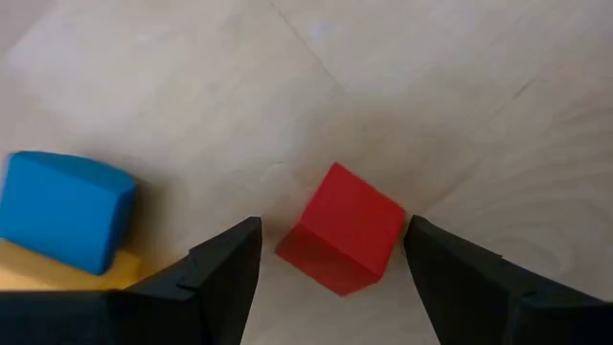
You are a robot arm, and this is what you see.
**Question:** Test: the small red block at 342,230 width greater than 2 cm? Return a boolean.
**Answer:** True

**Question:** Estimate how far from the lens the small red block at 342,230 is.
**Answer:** The range from the camera to the small red block at 342,230 is 9.5 cm.

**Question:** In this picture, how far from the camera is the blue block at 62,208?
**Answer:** In this image, the depth of the blue block at 62,208 is roughly 9.7 cm.

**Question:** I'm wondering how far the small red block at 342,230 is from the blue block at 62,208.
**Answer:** A straight line from the blue block at 62,208 to the small red block at 342,230 would be 8.8 cm long.

